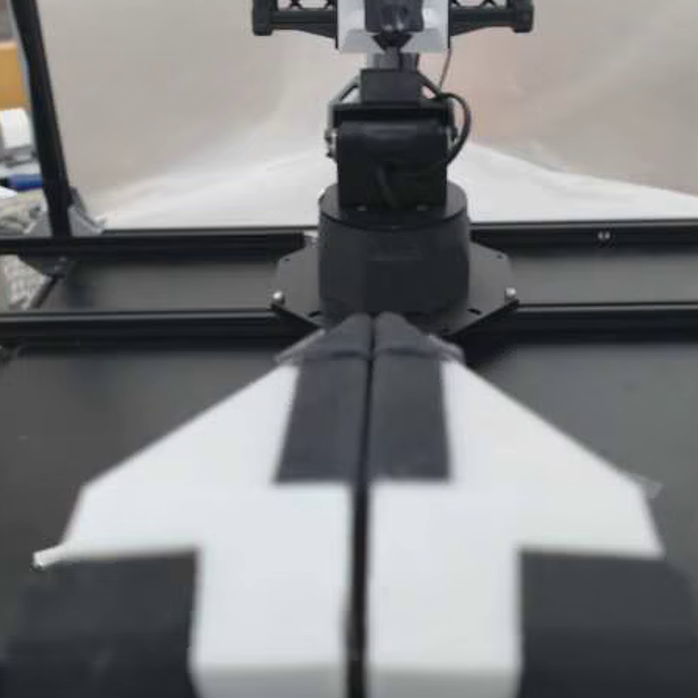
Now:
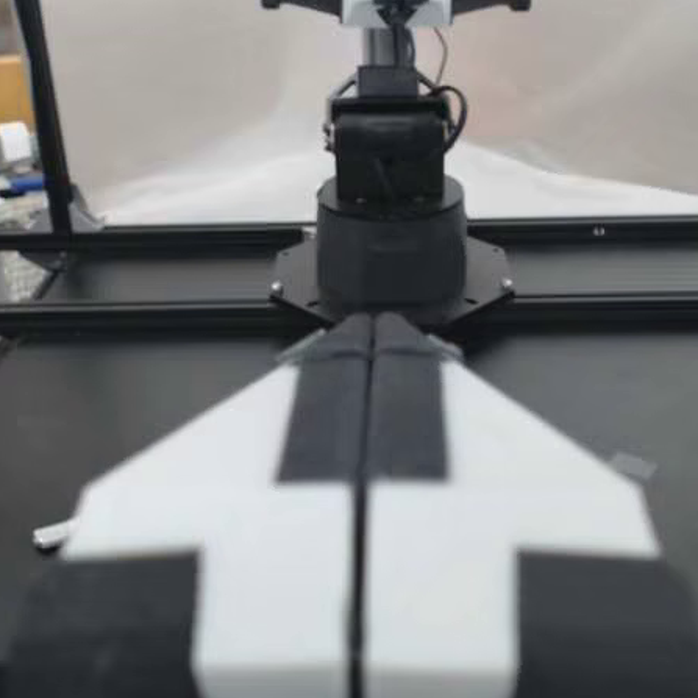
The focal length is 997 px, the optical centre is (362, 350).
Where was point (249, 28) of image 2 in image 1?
[249, 28]
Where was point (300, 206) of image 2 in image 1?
[302, 209]
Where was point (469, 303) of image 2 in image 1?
[472, 313]
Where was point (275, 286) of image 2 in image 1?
[277, 295]
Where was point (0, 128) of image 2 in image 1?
[0, 115]
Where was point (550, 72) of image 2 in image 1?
[554, 71]
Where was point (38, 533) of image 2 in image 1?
[38, 556]
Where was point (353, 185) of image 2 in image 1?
[355, 194]
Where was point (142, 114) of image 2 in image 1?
[142, 115]
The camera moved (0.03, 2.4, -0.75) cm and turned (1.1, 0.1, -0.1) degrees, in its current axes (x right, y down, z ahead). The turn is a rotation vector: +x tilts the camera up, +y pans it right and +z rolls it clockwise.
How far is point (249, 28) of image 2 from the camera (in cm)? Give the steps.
Match in image 1: (249, 28)
Lens distortion: small
Corrected for the turn = (249, 28) rotated by (-1.1, -0.1, 0.1) degrees = (248, 49)
Shift in y = 49 − 28 = 21 px
Pixels from centre = 49 − 350 = -301 px
Depth = (focal length × move down − pixels from centre × move ahead) / shift = (997 × 2.4 − (-301) × (-0.75)) / 21 = (2392.8 − 225.75) / 21 = 2167.05 / 21 = 103.2 cm
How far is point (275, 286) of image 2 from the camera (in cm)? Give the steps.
Match in image 1: (277, 295)
Lens distortion: small
Corrected for the turn = (277, 295) rotated by (-1.1, -0.1, 0.1) degrees = (275, 314)
Shift in y = 314 − 286 = 28 px
Pixels from centre = 314 − 350 = -36 px
Depth = (focal length × move down − pixels from centre × move ahead) / shift = (997 × 2.4 − (-36) × (-0.75)) / 28 = (2392.8 − 27) / 28 = 2365.8 / 28 = 84.5 cm
